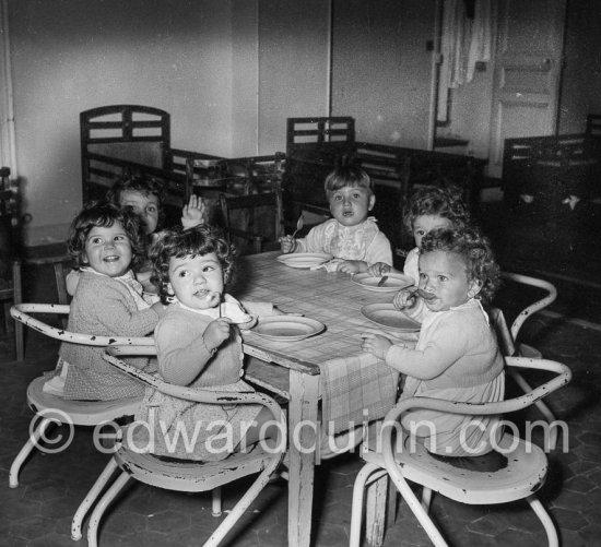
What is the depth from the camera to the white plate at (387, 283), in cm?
280.1
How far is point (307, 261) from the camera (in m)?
3.102
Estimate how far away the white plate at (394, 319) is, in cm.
241.2
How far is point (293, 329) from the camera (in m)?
2.299
